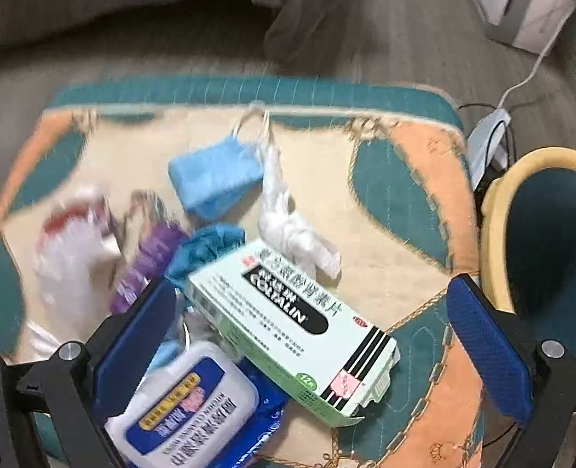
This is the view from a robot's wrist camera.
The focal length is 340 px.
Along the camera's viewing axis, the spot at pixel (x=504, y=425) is 37.4 cm out.
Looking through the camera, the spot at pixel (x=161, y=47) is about 74.7 cm away.
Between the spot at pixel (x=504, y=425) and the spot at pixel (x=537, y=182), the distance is 37.4 cm.
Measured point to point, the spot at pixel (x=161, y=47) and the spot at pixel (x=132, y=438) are 88.1 cm apart.
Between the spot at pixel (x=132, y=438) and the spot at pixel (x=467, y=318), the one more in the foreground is the spot at pixel (x=467, y=318).
